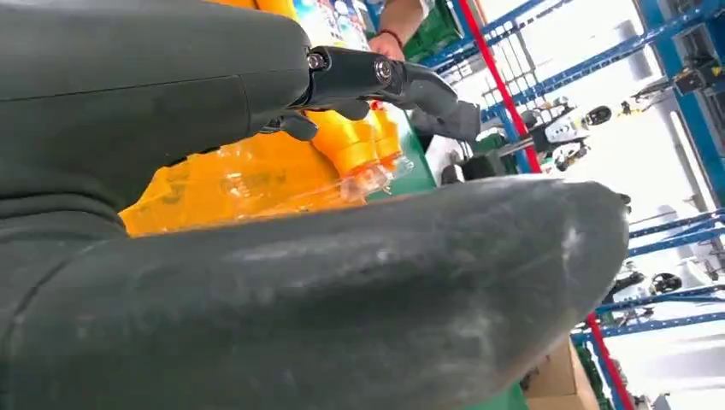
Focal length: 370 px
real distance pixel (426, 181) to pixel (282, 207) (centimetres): 44.5
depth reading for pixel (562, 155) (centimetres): 372.8
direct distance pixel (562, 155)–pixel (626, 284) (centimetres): 137.7
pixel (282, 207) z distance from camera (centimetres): 36.1
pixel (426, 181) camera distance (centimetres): 75.4
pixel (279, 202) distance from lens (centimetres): 36.2
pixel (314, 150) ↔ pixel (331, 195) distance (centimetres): 6.0
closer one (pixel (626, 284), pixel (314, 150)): pixel (314, 150)
